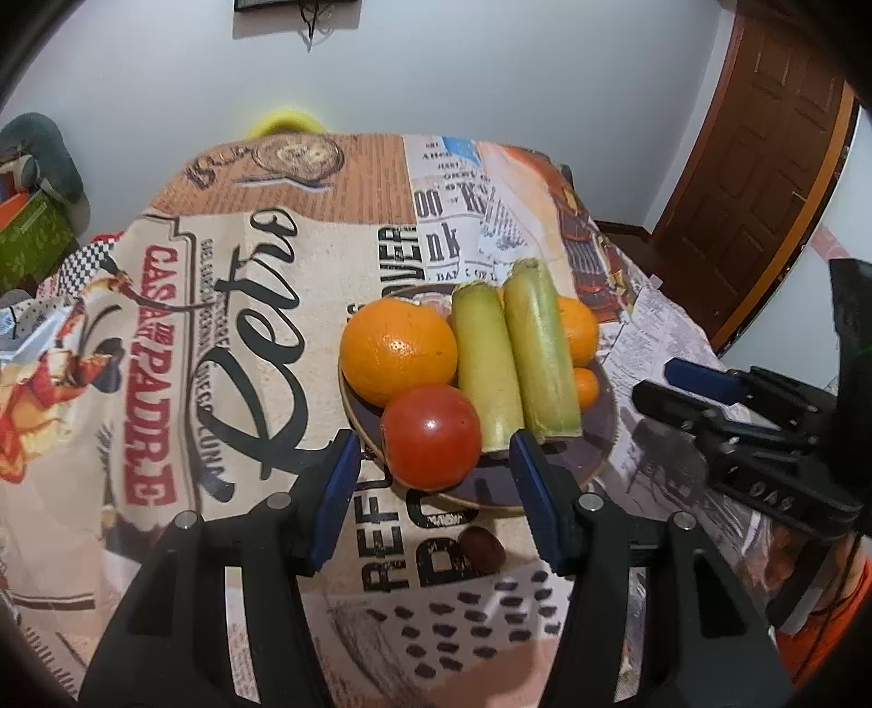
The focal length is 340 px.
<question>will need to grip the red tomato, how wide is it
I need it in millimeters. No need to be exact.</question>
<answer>42 mm</answer>
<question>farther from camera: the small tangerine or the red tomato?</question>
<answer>the small tangerine</answer>
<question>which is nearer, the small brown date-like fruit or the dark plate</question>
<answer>the small brown date-like fruit</answer>
